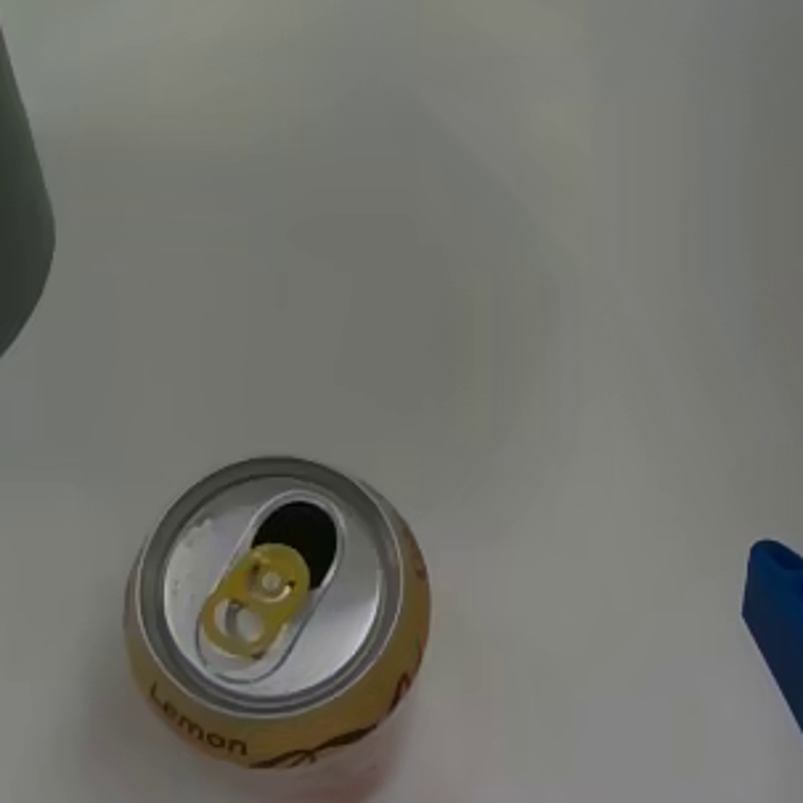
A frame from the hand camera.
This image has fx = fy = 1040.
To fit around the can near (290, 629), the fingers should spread 6 cm.
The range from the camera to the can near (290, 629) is 21 cm.
